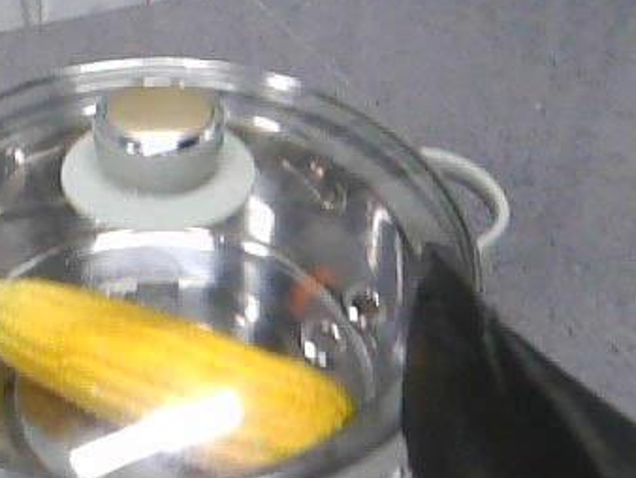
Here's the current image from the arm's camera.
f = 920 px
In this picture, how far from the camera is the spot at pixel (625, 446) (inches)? 3.3
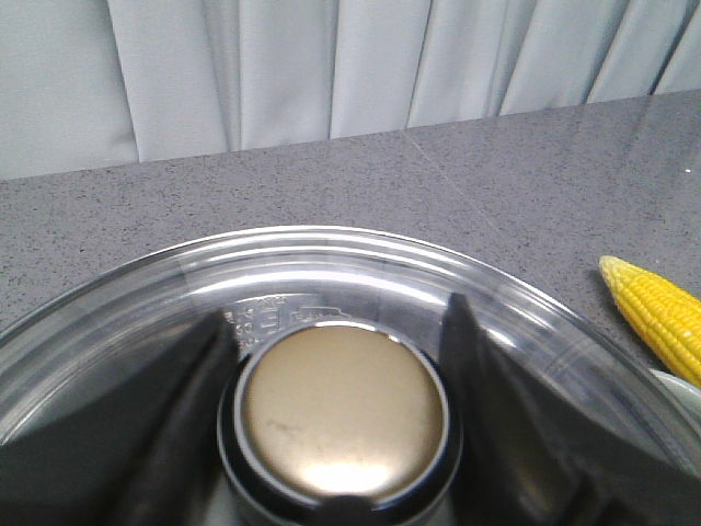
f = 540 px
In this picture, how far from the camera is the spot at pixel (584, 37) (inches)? 24.3
